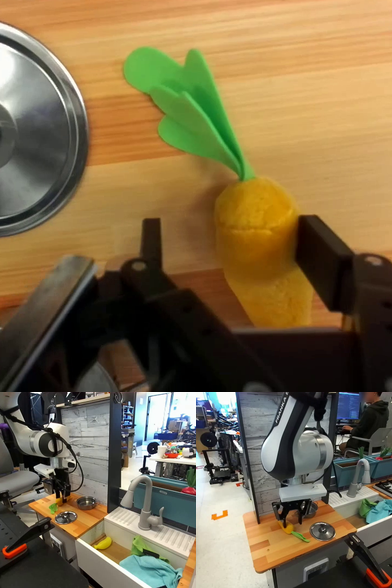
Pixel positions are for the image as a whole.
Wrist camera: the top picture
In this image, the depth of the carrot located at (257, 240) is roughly 7 in.
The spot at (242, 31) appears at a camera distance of 7 in.
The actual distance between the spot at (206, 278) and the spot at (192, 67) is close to 4 in.
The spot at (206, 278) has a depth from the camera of 8 in.
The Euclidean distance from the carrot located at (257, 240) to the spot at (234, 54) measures 3 in.
